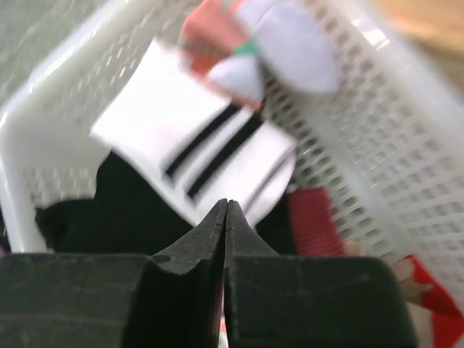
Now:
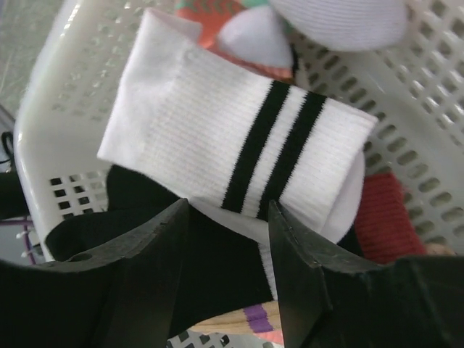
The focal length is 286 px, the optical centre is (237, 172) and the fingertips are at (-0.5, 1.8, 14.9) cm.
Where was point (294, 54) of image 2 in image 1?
[267, 93]
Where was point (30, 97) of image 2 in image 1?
[25, 91]
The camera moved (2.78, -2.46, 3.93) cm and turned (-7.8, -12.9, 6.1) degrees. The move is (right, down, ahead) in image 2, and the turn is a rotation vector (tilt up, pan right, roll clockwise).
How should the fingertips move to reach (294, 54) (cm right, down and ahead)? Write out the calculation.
Same point in image 1: (267, 93)
Lens distortion: small
Without the rotation = (267, 93) rotated by (7.8, 12.9, -6.1) degrees = (326, 37)
Parallax in x = 326 - 294 = 32 px
Pixels from centre = 326 - 237 = 89 px
Depth = (focal length * move right - pixels from centre * move ahead) / parallax = (286 * 2.78 - 89 * 3.93) / 32 = (795.08 - 349.77) / 32 = 445.31 / 32 = 13.9 cm
Right of the camera = (x - centre x) * depth / focal length = (294 - 237) * 13.9 / 286 = 2.8 cm
Down from the camera = (y - centre y) * depth / focal length = (54 - 172) * 13.9 / 286 = -5.7 cm
Offset = (right, down, depth) - fingertips = (2.8, -5.7, 13.9) - (-0.5, 1.8, 14.9) = (3.3, -7.5, -1.0) cm
Would the fingertips close on that exact spot? no
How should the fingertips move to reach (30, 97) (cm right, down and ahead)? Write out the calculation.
Same point in image 1: (25, 91)
Lens distortion: small
Without the rotation = (25, 91) rotated by (7.8, 12.9, -6.1) degrees = (97, 79)
Parallax in x = 97 - 30 = 67 px
Pixels from centre = 97 - 237 = -140 px
Depth = (focal length * move right - pixels from centre * move ahead) / parallax = (286 * 2.78 - (-140) * 3.93) / 67 = (795.08 - (-550.2)) / 67 = 1345.28 / 67 = 20.1 cm
Right of the camera ~ -14.8 cm
Down from the camera ~ -5.3 cm
Offset = (right, down, depth) - fingertips = (-14.8, -5.3, 20.1) - (-0.5, 1.8, 14.9) = (-14.3, -7.1, 5.2) cm
Would the fingertips close on that exact spot? no
